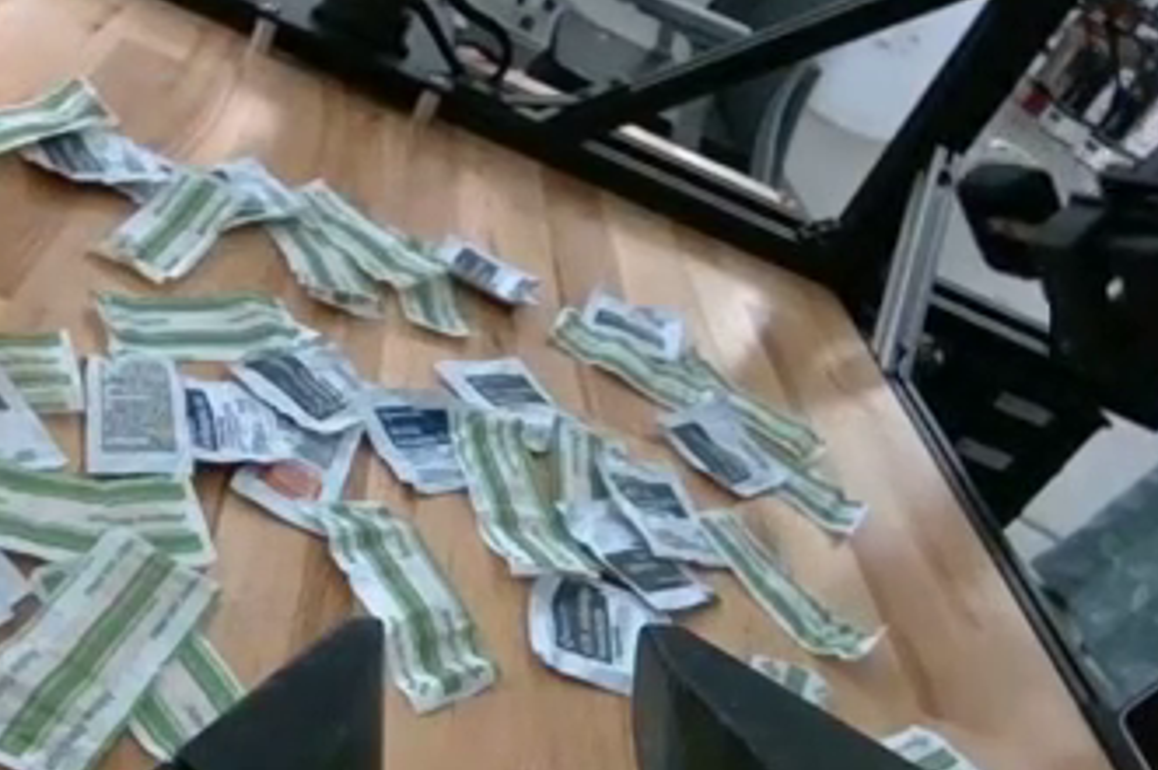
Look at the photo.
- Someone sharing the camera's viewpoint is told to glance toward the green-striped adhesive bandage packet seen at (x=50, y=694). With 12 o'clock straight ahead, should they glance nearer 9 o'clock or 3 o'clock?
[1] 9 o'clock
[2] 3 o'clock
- 1
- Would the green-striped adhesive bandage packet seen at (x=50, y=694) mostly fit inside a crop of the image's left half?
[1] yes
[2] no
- 1
